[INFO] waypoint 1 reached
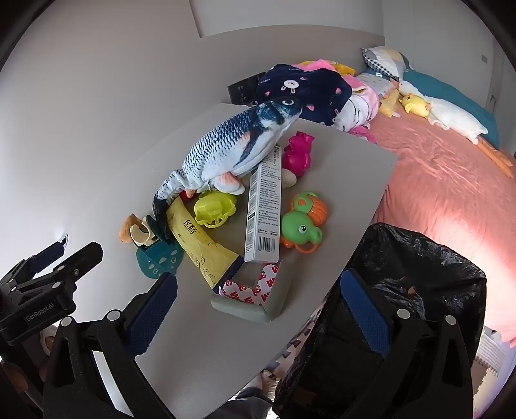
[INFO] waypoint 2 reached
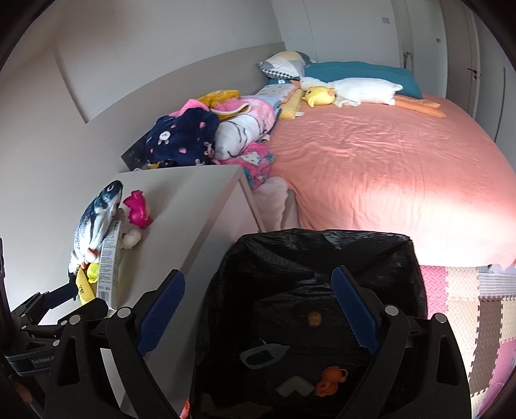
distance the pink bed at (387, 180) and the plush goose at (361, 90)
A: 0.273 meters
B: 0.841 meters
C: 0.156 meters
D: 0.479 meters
B
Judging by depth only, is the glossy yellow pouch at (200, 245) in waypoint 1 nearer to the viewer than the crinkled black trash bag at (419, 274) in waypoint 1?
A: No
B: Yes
B
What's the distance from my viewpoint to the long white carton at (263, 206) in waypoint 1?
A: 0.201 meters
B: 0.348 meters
A
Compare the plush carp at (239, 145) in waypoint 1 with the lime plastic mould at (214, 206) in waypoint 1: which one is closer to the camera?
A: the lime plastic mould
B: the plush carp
B
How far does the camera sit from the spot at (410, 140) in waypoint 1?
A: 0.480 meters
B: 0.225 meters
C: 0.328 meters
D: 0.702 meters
D
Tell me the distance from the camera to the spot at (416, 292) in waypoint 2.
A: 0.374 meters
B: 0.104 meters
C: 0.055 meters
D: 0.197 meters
D
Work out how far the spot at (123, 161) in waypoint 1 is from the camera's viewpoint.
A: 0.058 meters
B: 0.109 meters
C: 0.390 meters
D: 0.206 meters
C
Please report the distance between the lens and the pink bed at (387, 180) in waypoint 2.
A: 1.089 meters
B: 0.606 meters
B
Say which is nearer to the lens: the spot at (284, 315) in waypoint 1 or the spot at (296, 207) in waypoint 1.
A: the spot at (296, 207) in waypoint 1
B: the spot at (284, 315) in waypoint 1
B
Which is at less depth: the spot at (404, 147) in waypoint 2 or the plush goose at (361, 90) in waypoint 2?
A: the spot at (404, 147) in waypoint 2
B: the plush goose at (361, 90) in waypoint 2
A
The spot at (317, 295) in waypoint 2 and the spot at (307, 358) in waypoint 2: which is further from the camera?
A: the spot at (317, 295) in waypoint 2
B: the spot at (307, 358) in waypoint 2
A
